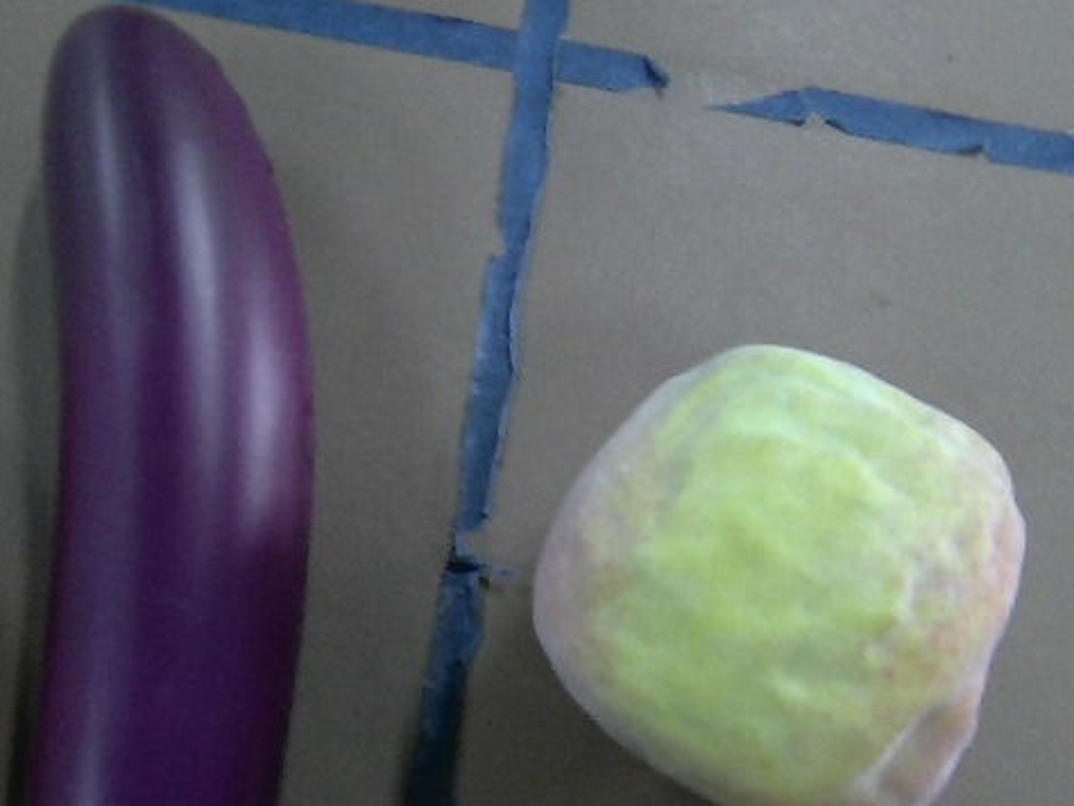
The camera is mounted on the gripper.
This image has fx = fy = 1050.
How wide must the gripper open to fit around the green-pink fruit @ (780, 564)?

6.3 centimetres.

How far off is the green-pink fruit @ (780, 564) from whoever took this picture?

13.8 centimetres.

